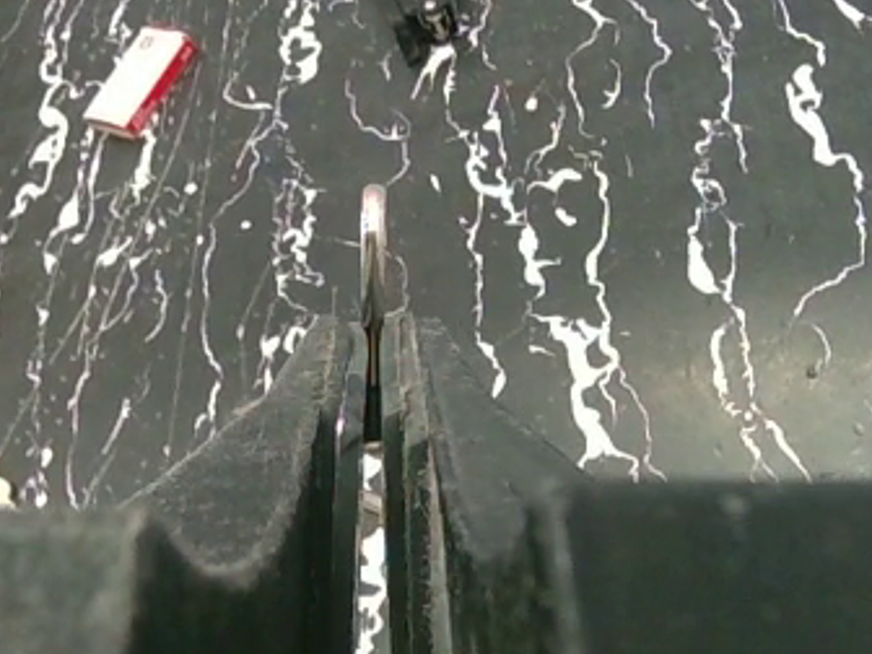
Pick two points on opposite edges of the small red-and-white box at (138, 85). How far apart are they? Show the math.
Physical span ~ 7.2 cm
Endpoints: (108, 131), (174, 32)
Apparent span = sqrt((174 - 108)**2 + (131 - 32)**2) = 119 px
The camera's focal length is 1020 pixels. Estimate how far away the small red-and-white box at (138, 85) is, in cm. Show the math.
Distance from the camera = focal length * physical span / apparent span = 1020 * 7.2 / 119 = 61.7 cm
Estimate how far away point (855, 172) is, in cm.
40.6
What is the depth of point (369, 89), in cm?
53.6
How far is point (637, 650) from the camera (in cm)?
3.7
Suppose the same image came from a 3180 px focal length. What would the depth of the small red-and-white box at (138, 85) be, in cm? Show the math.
Distance from the camera = focal length * physical span / apparent span = 3180 * 7.2 / 119 = 192.4 cm
